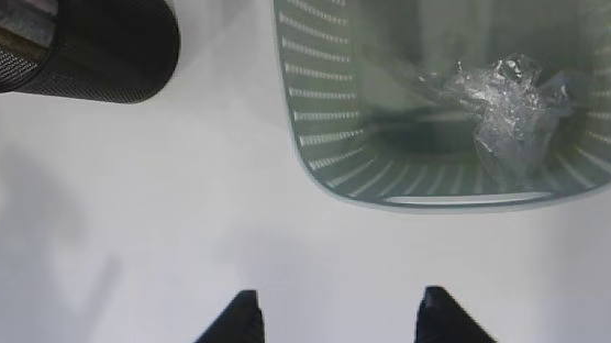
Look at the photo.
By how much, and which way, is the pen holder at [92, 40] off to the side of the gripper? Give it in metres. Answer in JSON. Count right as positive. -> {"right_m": -0.123}
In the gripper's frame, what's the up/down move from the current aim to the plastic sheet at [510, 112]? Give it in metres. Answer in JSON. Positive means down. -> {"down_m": -0.002}
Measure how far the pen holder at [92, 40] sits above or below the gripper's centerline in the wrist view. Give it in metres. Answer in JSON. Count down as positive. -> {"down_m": -0.027}
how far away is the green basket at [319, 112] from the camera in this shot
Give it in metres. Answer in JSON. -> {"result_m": 0.270}
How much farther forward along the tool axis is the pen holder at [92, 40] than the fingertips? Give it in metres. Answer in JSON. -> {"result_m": 0.193}
